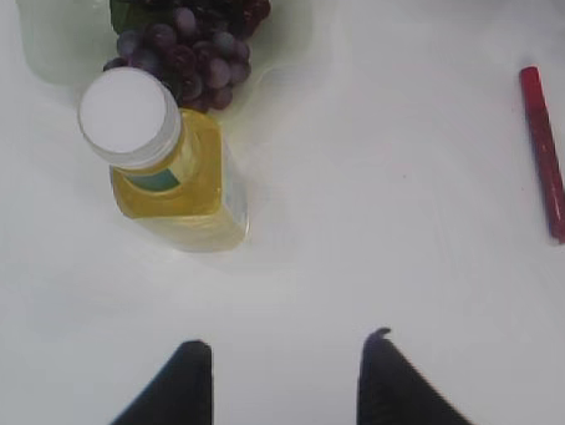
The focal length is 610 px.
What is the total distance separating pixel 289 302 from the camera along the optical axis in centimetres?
43.4

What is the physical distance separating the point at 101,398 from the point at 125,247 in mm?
107

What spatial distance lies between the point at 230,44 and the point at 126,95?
164mm

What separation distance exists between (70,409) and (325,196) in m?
0.235

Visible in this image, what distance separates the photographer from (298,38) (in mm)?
432

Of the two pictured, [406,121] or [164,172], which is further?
[406,121]

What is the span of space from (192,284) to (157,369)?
64 millimetres

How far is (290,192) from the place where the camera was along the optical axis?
0.450 metres

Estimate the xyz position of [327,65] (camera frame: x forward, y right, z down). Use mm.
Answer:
(470, 35, -112)

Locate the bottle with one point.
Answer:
[163,162]

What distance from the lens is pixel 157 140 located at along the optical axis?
255mm

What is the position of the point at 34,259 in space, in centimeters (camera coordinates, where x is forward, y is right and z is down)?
(45.2, -18.4, 3.5)

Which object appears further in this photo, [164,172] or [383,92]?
[383,92]

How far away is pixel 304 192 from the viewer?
0.450 metres

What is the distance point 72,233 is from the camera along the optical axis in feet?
1.490

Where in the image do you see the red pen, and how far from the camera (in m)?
(545, 153), 0.436 m

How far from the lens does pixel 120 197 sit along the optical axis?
0.321 meters

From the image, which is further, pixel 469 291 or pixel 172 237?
pixel 469 291

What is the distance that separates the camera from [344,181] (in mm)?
450
